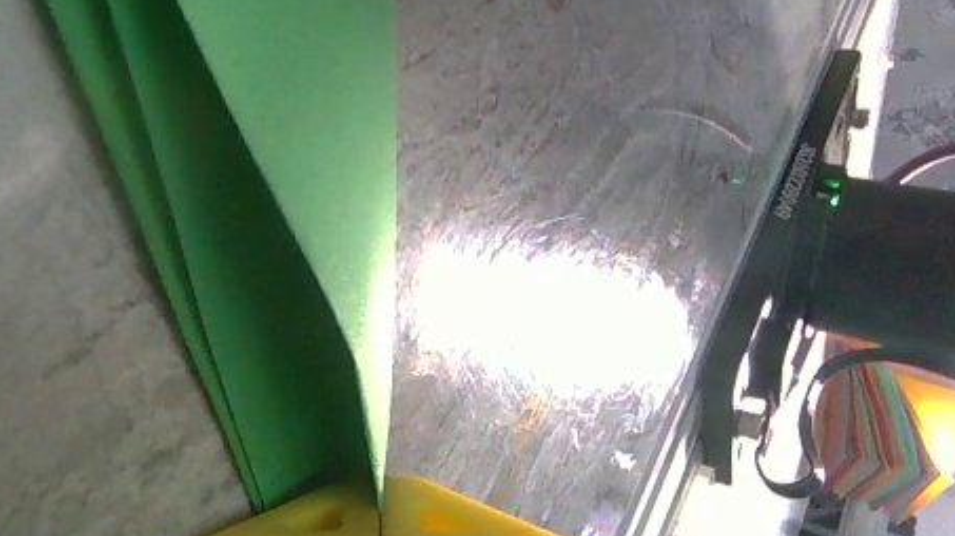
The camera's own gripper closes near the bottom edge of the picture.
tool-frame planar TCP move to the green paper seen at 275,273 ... Left by 0.4 in, up by 1.3 in.
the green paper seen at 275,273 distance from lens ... 3.0 in.
